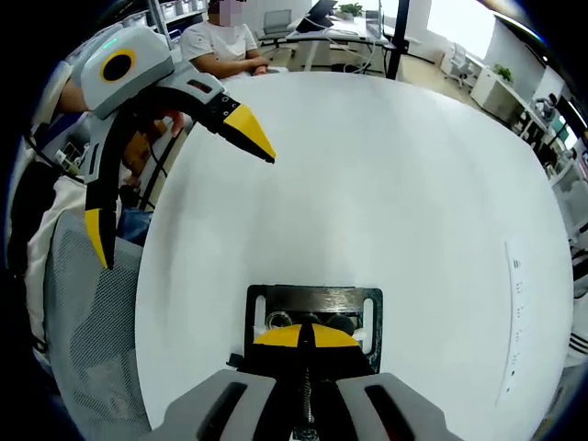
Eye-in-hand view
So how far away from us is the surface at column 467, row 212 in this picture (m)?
0.211 m or so.
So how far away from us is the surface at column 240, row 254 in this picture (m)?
0.210 m or so.
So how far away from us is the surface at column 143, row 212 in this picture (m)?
0.308 m or so.
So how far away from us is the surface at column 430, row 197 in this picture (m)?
0.223 m or so.
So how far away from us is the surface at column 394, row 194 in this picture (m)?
0.226 m or so.
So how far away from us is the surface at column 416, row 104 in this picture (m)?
0.309 m or so.
